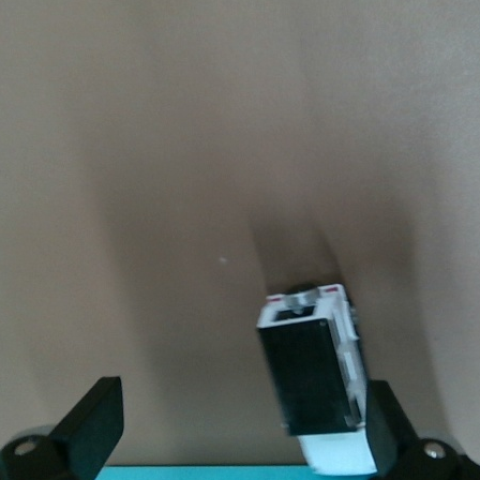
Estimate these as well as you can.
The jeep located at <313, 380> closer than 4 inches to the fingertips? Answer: yep
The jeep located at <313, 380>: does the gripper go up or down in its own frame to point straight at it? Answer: down
